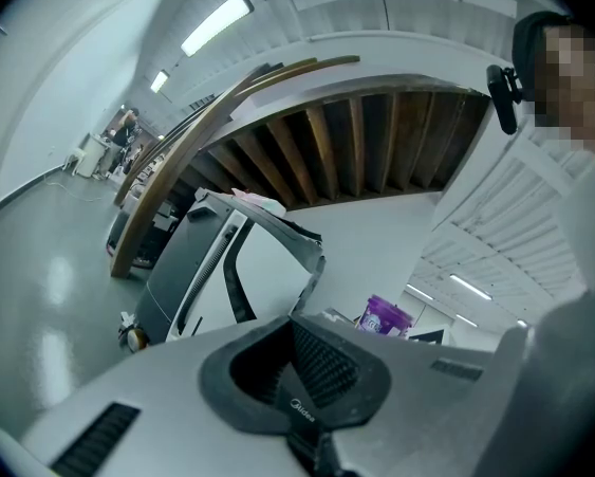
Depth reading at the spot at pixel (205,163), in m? Approximately 1.28 m
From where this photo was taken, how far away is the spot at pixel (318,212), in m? Approximately 1.96 m
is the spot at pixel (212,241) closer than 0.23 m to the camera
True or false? False
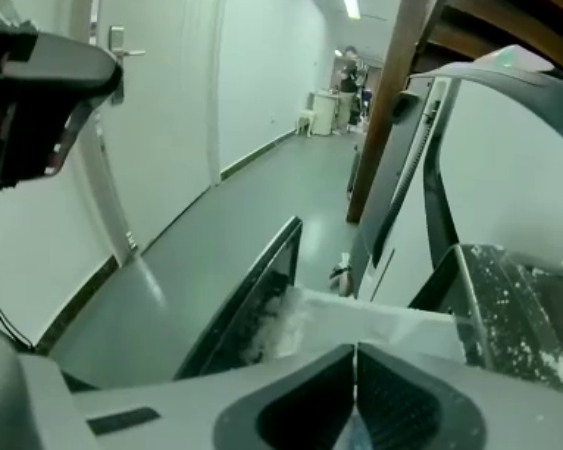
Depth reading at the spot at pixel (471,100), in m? Approximately 0.27 m
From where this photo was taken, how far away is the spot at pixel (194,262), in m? Approximately 1.32 m
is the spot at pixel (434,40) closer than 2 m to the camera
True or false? True
